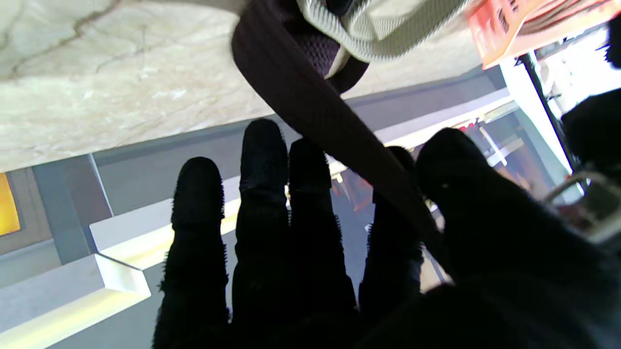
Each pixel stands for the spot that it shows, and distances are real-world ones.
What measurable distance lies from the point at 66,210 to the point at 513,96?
4.028 feet

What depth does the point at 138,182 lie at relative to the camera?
0.330 meters

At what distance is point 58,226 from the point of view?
0.278 meters

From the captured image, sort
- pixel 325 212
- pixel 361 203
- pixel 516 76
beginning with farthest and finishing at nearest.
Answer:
1. pixel 516 76
2. pixel 361 203
3. pixel 325 212

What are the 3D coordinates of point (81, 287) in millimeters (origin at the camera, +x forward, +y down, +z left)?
(266, 115, 233)

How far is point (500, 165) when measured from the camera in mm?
752

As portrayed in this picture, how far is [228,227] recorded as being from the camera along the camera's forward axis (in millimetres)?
353

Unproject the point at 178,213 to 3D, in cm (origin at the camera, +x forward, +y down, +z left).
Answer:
(10.7, 1.6, 5.3)

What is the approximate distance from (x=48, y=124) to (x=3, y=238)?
5.16 inches

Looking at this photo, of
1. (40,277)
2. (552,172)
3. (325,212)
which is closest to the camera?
(325,212)

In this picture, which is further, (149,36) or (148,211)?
(148,211)

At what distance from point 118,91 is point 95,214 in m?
0.156

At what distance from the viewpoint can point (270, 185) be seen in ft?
0.342

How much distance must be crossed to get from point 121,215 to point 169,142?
4.39 inches

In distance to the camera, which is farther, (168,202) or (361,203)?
(361,203)

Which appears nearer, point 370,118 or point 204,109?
point 204,109

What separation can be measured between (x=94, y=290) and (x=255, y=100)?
0.284 metres

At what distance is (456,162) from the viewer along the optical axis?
0.248 feet

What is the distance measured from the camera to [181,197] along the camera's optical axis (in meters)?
0.109

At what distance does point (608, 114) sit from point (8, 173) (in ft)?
1.540

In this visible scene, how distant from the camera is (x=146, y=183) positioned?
1.094 feet

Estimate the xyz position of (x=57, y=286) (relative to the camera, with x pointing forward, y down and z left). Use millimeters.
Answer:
(258, 111, 251)

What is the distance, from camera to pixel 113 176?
1.052 ft
